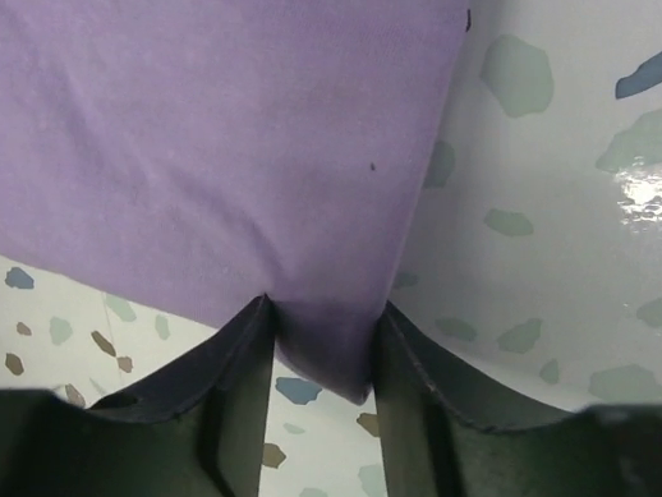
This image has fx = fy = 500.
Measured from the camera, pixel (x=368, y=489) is 188 millimeters away.
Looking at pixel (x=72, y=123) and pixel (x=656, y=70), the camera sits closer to pixel (x=656, y=70).
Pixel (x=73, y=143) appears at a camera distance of 152 millimeters.
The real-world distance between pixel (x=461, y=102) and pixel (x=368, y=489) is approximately 144 millimeters.
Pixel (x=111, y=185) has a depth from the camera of 153 millimeters.
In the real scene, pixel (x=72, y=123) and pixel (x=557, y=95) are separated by 133 millimeters, point to point.
